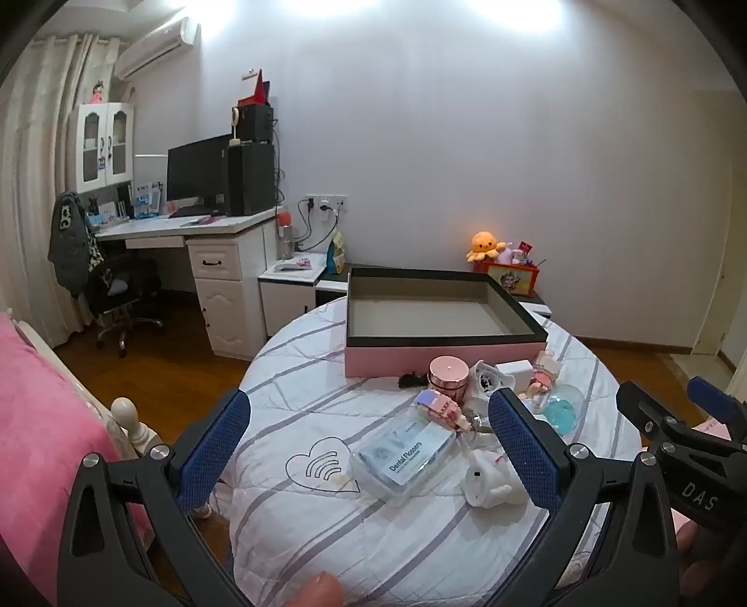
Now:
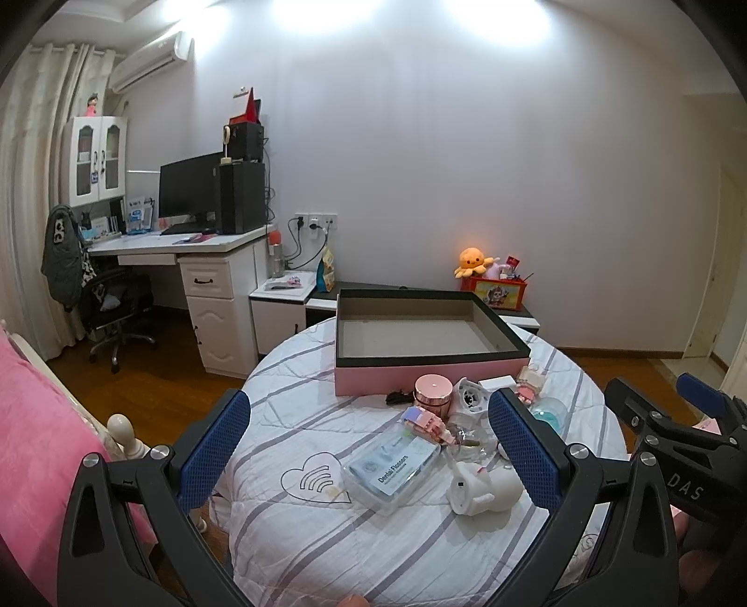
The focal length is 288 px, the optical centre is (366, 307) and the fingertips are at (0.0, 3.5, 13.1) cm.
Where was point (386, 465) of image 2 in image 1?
[398, 452]
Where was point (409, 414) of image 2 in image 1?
[423, 398]
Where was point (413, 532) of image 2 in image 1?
[424, 526]
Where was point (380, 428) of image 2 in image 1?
[391, 412]
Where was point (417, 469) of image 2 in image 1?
[431, 456]
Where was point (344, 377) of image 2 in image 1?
[355, 357]
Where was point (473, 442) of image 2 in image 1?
[488, 429]
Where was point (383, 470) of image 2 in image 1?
[394, 458]
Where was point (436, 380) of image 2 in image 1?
[451, 362]
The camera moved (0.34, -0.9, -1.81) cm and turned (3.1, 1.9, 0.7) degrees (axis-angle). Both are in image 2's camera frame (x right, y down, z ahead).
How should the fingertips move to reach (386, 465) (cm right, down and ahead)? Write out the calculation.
Same point in image 1: (398, 452)
Lens distortion: too large to triangulate
Depth ≈ 23.0 cm
Right of the camera ≈ 1.8 cm
Down from the camera ≈ 14.2 cm
Offset = (right, down, depth) − fingertips = (1.8, 14.2, 23.0) − (0.0, 3.5, 13.1) = (1.8, 10.7, 9.9) cm
Is that point where the fingertips would close? no
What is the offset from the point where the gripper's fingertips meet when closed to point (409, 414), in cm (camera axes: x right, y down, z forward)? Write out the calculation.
Same point in image 1: (423, 398)
Lens distortion: small
Corrected for the turn = (423, 398) rotated by (-3.1, -1.9, -0.7) degrees = (415, 414)
Parallax in x = 415 − 409 = 6 px, too small to triangulate
Depth ≈ 28.4 cm
Right of the camera ≈ 4.5 cm
Down from the camera ≈ 11.2 cm
Offset = (right, down, depth) − fingertips = (4.5, 11.2, 28.4) − (0.0, 3.5, 13.1) = (4.5, 7.7, 15.3) cm
Is that point where the fingertips would close? no
